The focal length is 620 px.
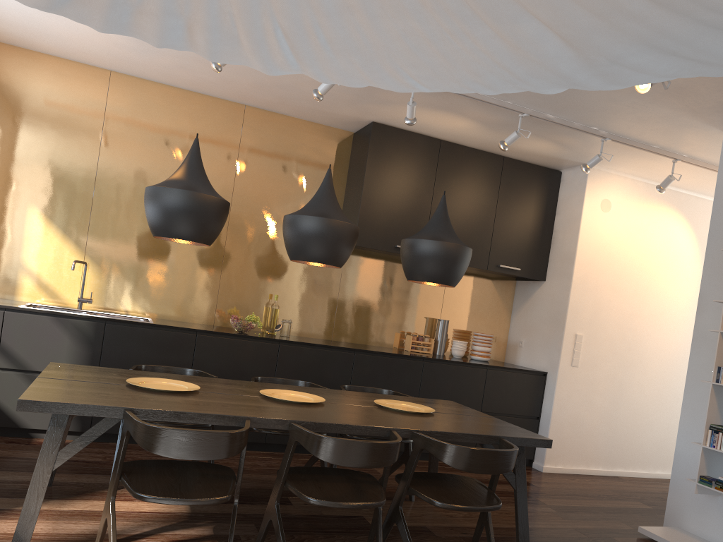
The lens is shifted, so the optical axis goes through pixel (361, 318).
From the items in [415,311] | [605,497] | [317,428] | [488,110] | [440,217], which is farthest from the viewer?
[415,311]

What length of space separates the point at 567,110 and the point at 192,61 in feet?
8.77

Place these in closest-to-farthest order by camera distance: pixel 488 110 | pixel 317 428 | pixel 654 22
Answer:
pixel 654 22, pixel 317 428, pixel 488 110

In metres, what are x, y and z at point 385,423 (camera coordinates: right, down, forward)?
(0.12, 0.51, 3.03)

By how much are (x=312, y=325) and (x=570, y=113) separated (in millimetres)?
2740

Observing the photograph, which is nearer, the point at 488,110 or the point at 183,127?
the point at 488,110

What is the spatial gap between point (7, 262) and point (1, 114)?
111 cm

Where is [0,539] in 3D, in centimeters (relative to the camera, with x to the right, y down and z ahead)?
(-155, 95, 269)

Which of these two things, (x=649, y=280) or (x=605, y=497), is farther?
(x=649, y=280)

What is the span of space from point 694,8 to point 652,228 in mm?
6013

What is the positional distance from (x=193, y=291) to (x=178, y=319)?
0.86 feet

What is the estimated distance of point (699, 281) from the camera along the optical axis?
612 centimetres

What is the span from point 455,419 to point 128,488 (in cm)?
177

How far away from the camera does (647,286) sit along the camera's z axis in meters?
5.89

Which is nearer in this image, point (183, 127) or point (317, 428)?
point (317, 428)

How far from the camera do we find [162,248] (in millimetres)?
5153

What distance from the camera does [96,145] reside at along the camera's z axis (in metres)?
4.93

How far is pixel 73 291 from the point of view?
16.2 ft

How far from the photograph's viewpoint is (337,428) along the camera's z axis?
2.84 metres

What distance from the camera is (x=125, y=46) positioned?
14.3 feet

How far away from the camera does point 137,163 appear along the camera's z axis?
5.04 metres

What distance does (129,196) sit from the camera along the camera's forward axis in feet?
16.5

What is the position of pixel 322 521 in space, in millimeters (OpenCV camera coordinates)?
(-219, 1141, 3492)
